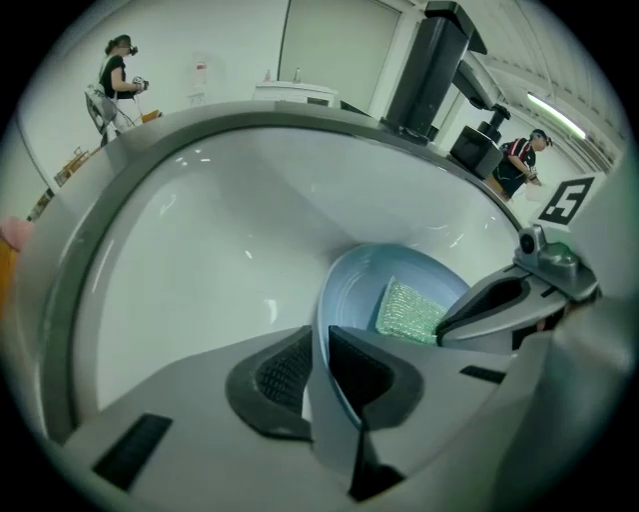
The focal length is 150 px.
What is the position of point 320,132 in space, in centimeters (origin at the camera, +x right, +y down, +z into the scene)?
(0.1, -9.8, 10.2)

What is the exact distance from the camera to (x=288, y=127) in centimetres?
9.5

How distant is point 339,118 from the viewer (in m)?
0.107

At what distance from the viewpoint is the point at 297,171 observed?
119 millimetres

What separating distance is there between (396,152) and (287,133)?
0.104 metres

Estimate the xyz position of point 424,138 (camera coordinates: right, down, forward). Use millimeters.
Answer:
(124, -138, 131)

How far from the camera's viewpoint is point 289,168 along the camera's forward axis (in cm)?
11.6

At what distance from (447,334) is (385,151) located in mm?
167

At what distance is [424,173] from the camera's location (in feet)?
0.465

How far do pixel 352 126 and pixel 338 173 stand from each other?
4.3cm

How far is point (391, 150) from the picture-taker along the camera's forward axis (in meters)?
0.120

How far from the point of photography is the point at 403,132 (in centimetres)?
12.5

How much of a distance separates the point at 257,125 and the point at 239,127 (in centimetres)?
1.3

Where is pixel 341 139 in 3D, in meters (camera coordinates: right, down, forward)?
(0.018, -0.096, 0.108)

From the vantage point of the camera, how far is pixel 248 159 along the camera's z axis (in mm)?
100

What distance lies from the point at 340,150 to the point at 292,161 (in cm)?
4.3

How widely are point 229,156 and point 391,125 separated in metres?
0.170

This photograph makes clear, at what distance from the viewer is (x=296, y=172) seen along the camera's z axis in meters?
0.119
